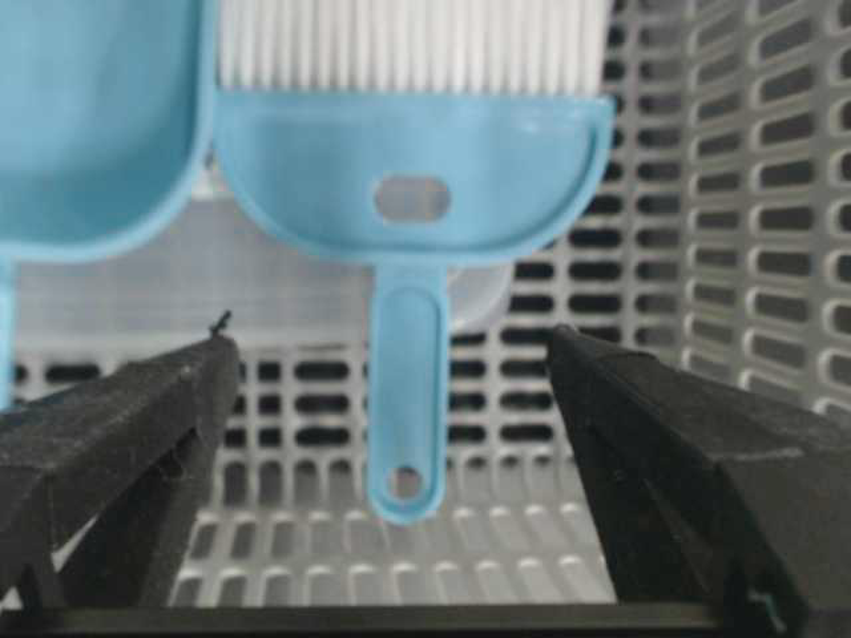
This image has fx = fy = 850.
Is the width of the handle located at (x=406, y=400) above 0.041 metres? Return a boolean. false
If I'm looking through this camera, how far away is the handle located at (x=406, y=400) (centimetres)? 27.7
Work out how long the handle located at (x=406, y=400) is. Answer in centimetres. 8.4
